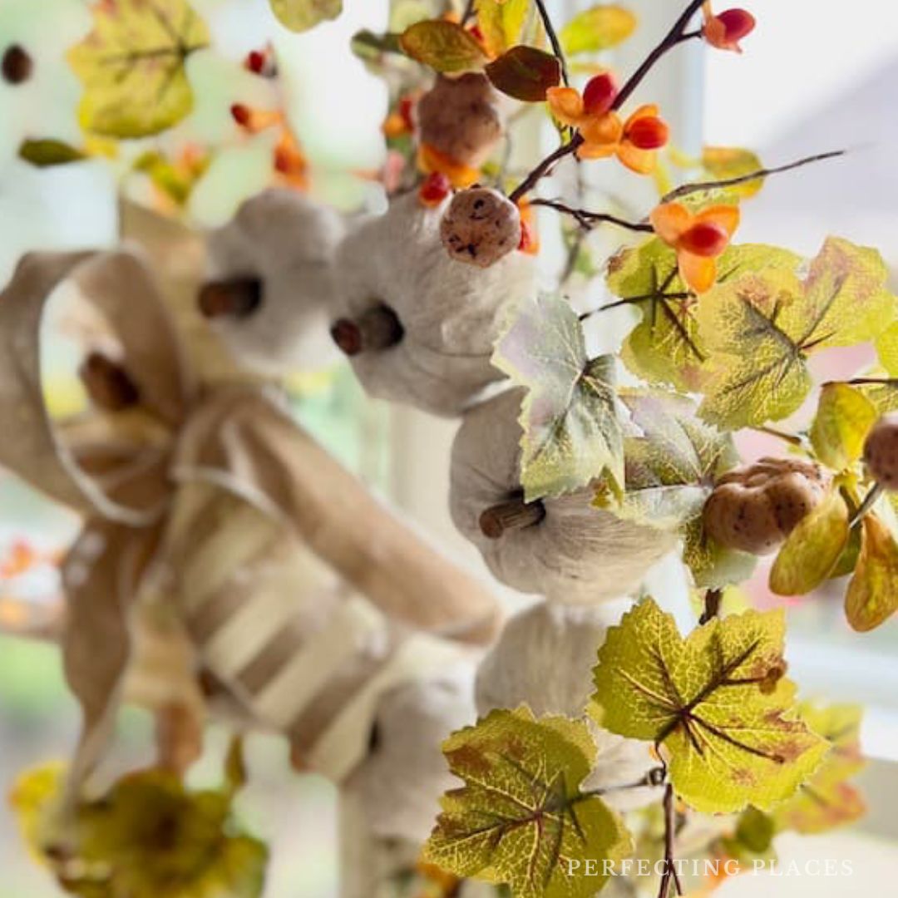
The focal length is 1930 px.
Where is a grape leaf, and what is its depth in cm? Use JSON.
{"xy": [709, 705], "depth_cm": 49.5}
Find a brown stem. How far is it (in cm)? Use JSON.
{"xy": [747, 177], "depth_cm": 51.2}
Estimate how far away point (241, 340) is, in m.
0.692
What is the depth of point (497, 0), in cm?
51.7
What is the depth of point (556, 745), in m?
0.498
